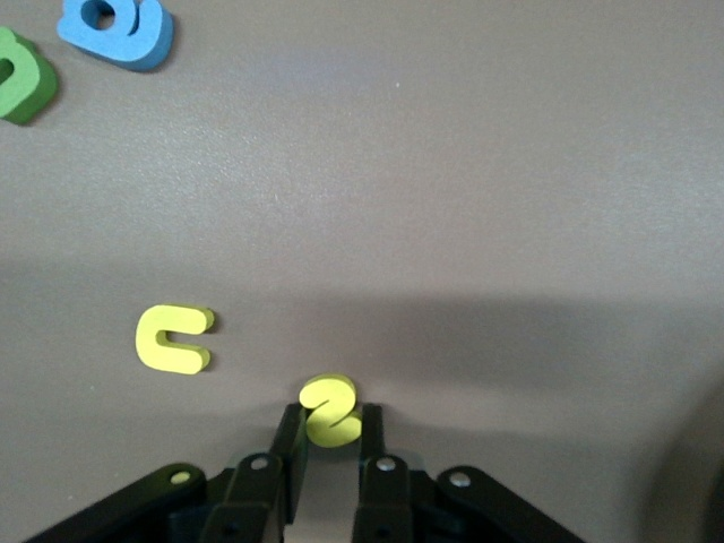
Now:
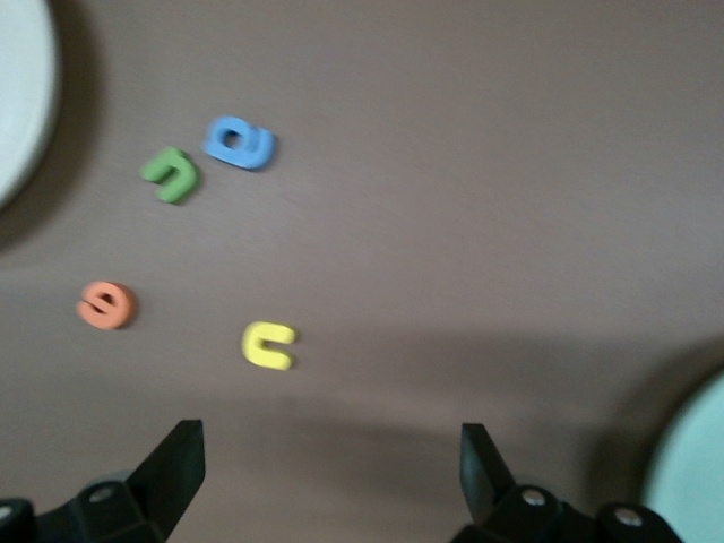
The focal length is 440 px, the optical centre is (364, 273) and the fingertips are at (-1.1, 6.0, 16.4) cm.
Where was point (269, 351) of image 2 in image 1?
[173, 348]
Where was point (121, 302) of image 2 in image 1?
out of view
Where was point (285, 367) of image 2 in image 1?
[198, 369]
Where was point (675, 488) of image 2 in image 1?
out of view
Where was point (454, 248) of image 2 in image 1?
[449, 188]
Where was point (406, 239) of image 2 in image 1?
[378, 175]
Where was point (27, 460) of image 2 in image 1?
out of view
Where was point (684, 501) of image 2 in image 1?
out of view
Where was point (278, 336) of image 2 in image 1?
[187, 324]
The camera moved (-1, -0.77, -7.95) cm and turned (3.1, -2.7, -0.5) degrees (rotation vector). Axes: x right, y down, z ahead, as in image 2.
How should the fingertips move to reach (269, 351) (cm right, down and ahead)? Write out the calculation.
Match in image 1: (173, 348)
Lens distortion: small
With the camera's turn undone = (173, 348) rotated by (-3.1, 2.7, 0.5) degrees = (195, 369)
Shift in x = 195 - 269 = -74 px
Pixels from centre = 195 - 364 = -169 px
Depth = (focal length * move right - pixels from centre * move ahead) / shift = (440 * (-1) - (-169) * (-7.95)) / (-74) = (-440 - 1343.55) / (-74) = -1783.55 / (-74) = 24.1 cm
Right of the camera = (x - centre x) * depth / focal length = (269 - 364) * 24.1 / 440 = -5.2 cm
Down from the camera = (y - centre y) * depth / focal length = (351 - 273) * 24.1 / 440 = 4.3 cm
Offset = (right, down, depth) - fingertips = (-5.2, 4.3, 24.1) - (-1.1, 6.0, 16.4) = (-4.1, -1.7, 7.7) cm
Would the fingertips close on that exact spot? no
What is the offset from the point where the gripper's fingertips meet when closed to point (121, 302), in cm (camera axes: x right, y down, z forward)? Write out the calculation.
Match in image 1: out of view, so can't triangulate
Estimated depth ≈ 23.6 cm
Right of the camera ≈ -13.2 cm
Down from the camera ≈ 1.6 cm
Offset = (right, down, depth) - fingertips = (-13.2, 1.6, 23.6) - (-1.1, 6.0, 16.4) = (-12.1, -4.4, 7.2) cm
Would the fingertips close on that exact spot? no
